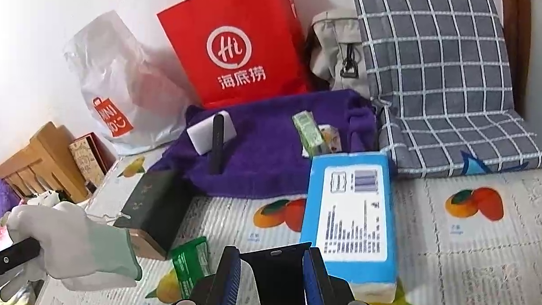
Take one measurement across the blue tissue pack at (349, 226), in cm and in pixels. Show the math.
Real size ~ 8.8 cm
Endpoints: (301, 230), (394, 224)
Size in the image = sqrt((394 - 301)**2 + (230 - 224)**2) = 93 px
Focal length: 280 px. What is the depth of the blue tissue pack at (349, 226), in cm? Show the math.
Distance = focal length * real size / size in the image = 280 * 8.8 / 93 = 26.5 cm
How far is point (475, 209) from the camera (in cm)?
26.3
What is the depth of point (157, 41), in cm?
57.0
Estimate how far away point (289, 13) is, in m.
0.419
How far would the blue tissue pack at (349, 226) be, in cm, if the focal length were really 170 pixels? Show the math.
Distance = focal length * real size / size in the image = 170 * 8.8 / 93 = 16.1 cm
